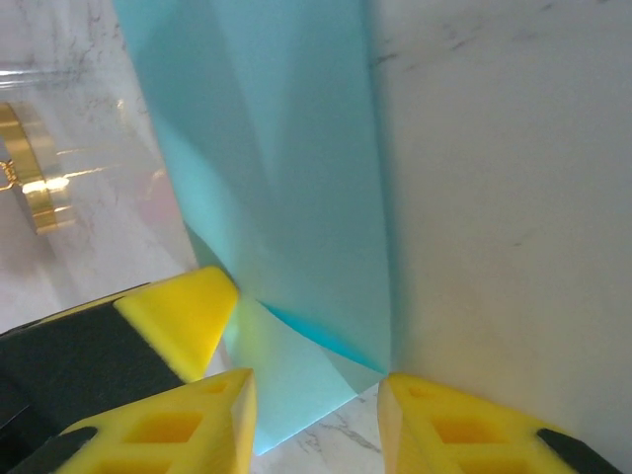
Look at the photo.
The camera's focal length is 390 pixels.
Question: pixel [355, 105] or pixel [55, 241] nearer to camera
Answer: pixel [355, 105]

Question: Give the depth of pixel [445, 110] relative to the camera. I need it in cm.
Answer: 6.3

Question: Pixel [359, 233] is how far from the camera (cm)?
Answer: 8.7

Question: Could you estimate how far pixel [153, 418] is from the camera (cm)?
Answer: 7.1

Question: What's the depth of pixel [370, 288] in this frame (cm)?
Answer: 9.0

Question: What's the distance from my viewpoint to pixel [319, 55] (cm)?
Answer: 7.8

